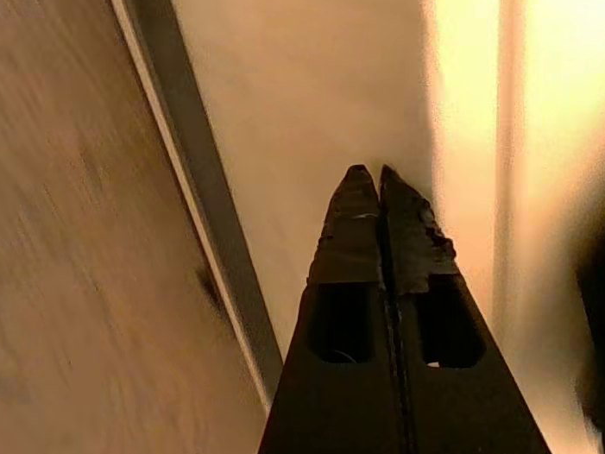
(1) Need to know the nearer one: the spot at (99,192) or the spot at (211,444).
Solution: the spot at (99,192)
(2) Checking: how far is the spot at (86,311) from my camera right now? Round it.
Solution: 55 centimeters
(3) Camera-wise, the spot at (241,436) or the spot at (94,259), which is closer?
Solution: the spot at (94,259)
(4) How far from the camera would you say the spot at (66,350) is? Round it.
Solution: 56 centimeters
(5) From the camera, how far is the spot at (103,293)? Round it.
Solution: 55 centimeters
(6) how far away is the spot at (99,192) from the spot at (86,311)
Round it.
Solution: 12 centimeters
